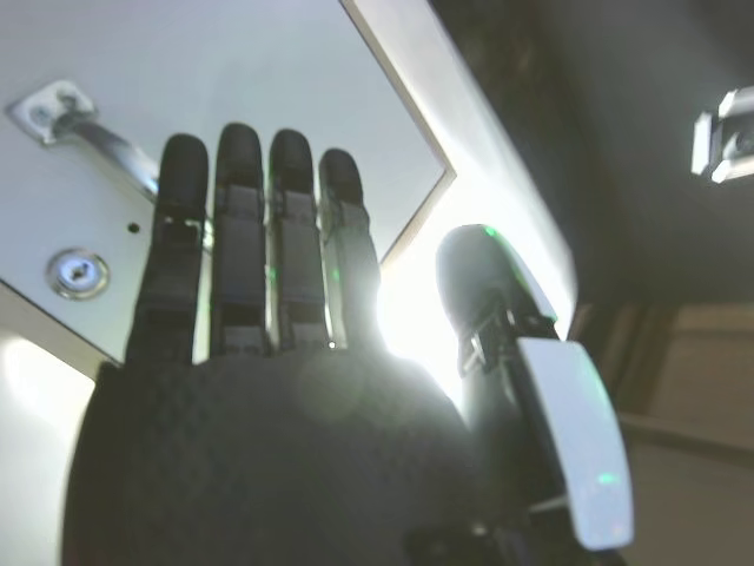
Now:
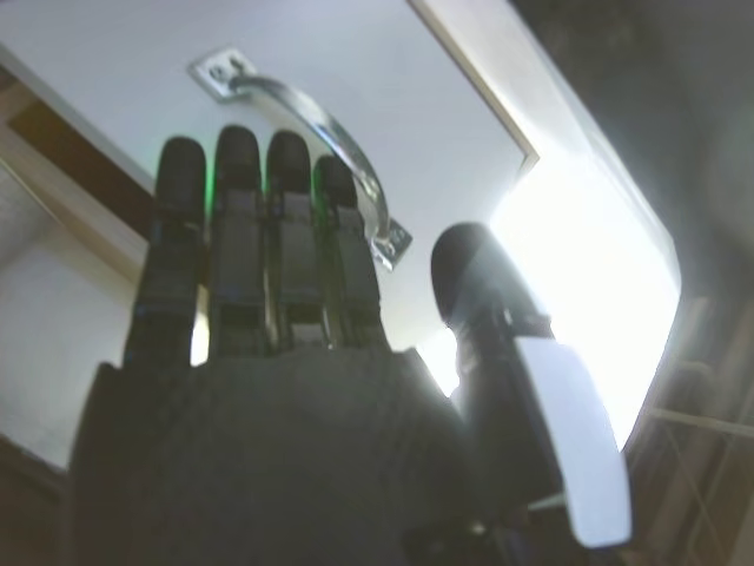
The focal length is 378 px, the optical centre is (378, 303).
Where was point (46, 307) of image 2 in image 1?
out of view
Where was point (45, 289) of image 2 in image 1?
out of view
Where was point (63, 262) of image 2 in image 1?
out of view
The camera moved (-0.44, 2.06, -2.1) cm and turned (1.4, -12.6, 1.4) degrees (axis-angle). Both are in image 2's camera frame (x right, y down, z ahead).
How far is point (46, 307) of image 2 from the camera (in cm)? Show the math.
Same point in image 1: out of view, so can't triangulate
Depth ≈ 33.8 cm
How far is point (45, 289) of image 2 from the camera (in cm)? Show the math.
Same point in image 1: out of view, so can't triangulate
Depth ≈ 33.9 cm
